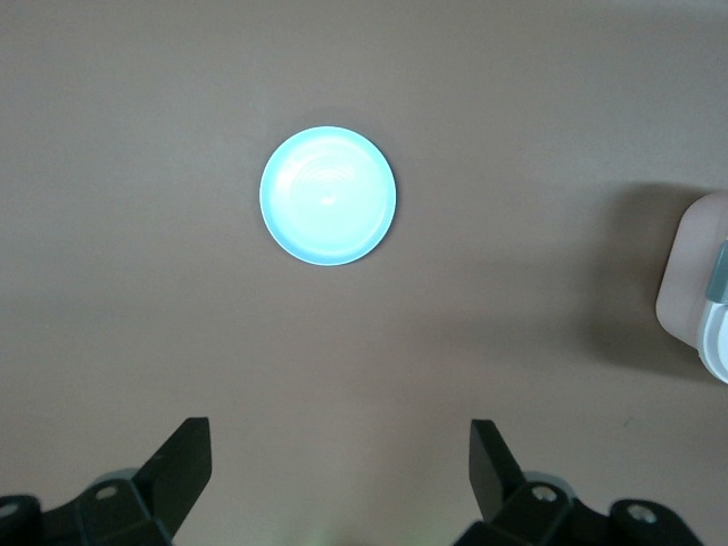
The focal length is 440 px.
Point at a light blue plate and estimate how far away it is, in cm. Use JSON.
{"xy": [327, 184], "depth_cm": 60.0}
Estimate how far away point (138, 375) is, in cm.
67.7
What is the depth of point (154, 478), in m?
0.114
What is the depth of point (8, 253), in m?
0.658
